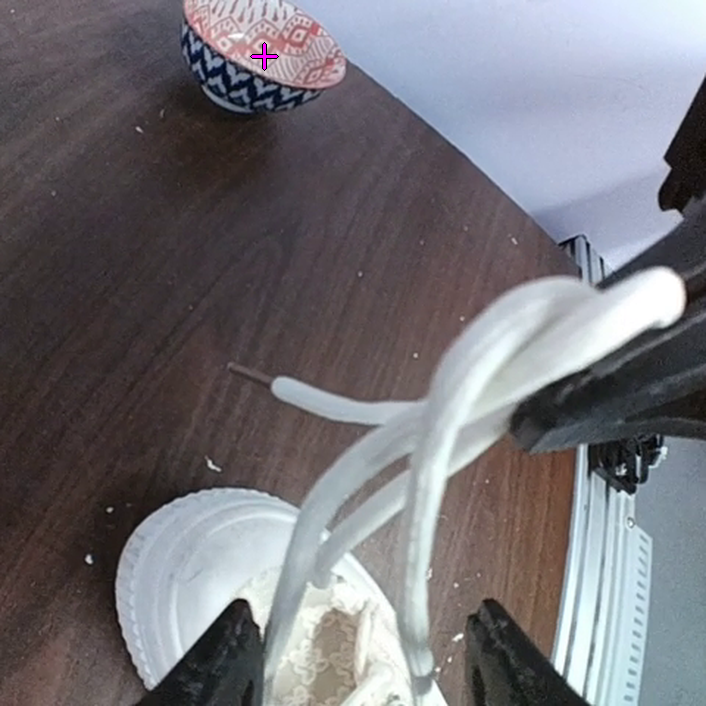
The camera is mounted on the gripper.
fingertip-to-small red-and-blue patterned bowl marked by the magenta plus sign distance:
36.2 centimetres
